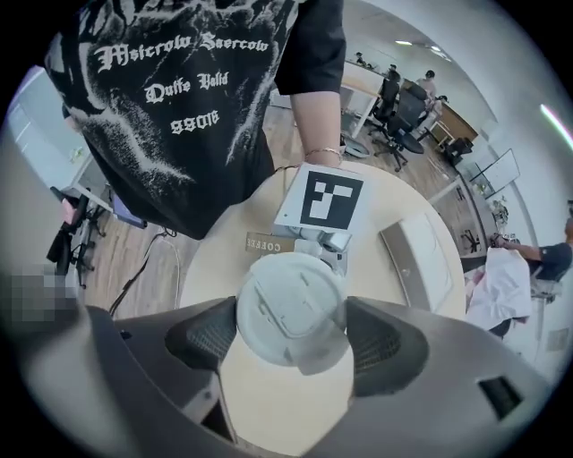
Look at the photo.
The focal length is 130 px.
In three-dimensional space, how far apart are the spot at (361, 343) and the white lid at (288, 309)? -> 2.0 in
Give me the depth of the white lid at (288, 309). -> 3.0 in
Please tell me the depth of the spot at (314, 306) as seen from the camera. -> 3.1 in
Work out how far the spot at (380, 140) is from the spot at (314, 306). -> 106.0 in
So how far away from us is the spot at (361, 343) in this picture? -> 2.4 in
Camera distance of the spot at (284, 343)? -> 2.8 in
